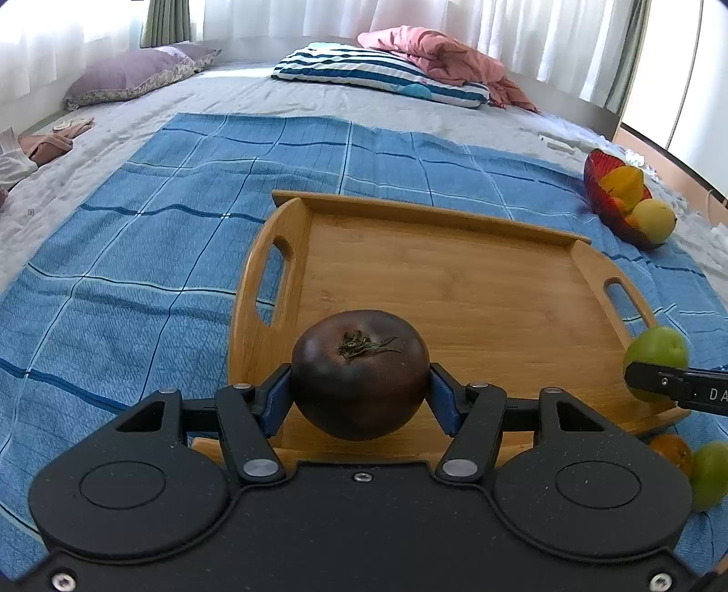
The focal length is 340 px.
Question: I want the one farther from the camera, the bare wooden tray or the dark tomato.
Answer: bare wooden tray

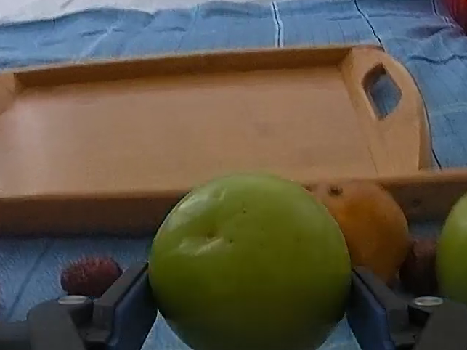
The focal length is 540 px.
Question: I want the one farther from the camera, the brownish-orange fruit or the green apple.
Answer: brownish-orange fruit

